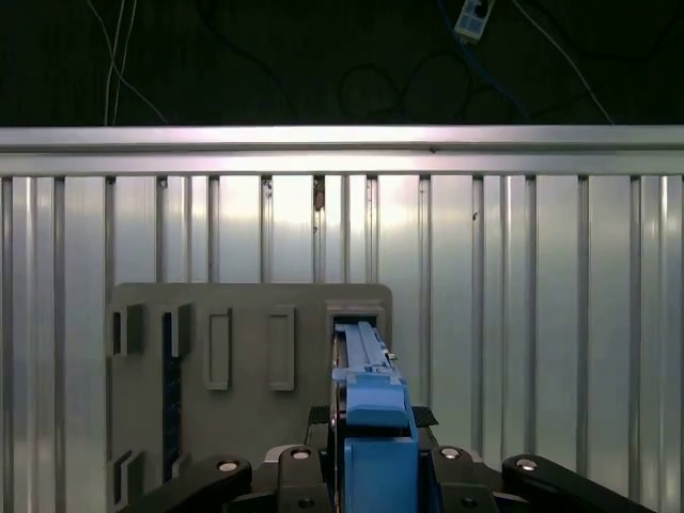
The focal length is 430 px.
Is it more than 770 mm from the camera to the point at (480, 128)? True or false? false
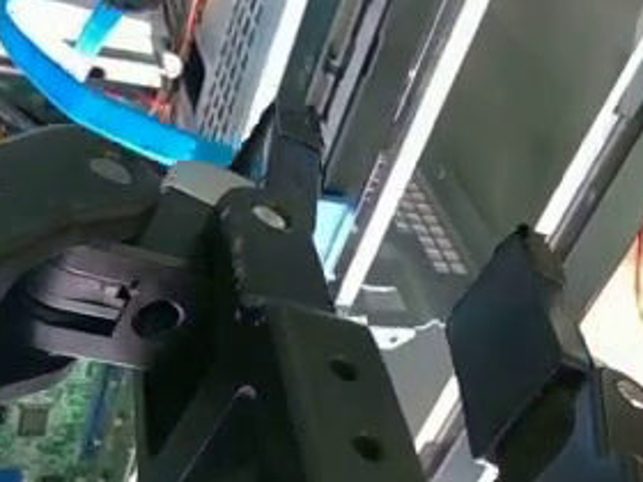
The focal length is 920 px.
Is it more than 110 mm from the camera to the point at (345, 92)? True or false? true
